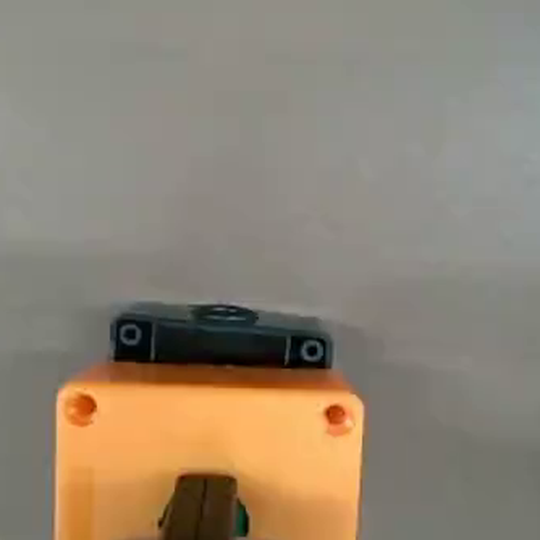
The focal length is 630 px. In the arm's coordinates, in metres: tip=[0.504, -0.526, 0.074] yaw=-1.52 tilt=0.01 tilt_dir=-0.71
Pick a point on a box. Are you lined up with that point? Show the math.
Box: pixel (207, 427)
Going straight down, the gripper lands at: (221, 420)
Gap right in the image ≈ -0.001 m
Gap up in the image ≈ 0.018 m
Image right, in the arm's axes = (cos(yaw), sin(yaw)) = (cos(-1.52), sin(-1.52)) = (0.051, -0.999)
Image up, in the arm's axes = (-sin(yaw), cos(yaw)) = (0.999, 0.051)
Move = gap right · image right + gap up · image up = -0.001 · (0.051, -0.999) + 0.018 · (0.999, 0.051) = (0.018, 0.002) m
Goal = tip + move = (0.504, -0.526) + (0.018, 0.002) = (0.522, -0.524) m
Length of the move = √(0.018² + 0.002²) = 0.018 m
Lined up (within 0.02 m)? 0.018 < 0.02, so yes
